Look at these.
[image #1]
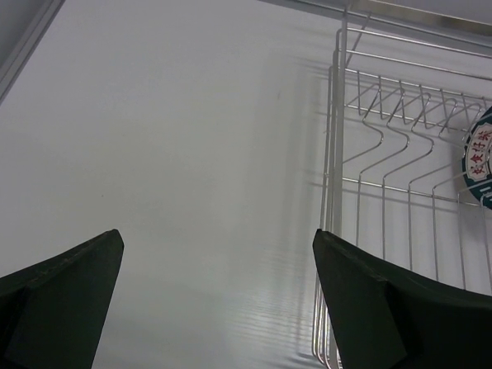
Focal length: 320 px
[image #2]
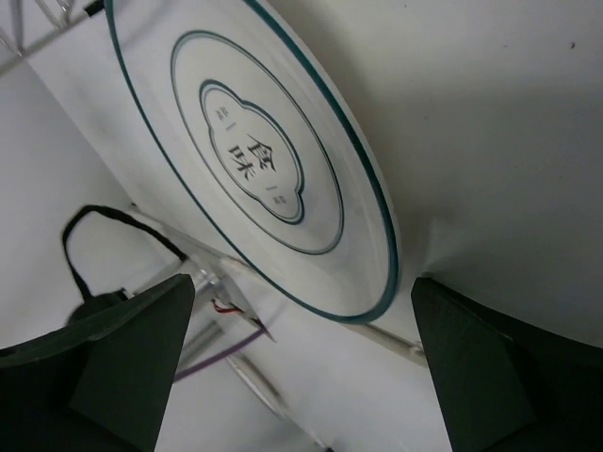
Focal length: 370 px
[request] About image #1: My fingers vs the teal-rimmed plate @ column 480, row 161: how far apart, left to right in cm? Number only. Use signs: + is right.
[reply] +32.4
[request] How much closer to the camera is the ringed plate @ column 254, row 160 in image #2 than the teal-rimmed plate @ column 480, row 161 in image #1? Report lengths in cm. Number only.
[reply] 22.8
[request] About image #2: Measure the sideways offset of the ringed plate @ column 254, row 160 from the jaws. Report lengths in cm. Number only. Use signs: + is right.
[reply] -2.2
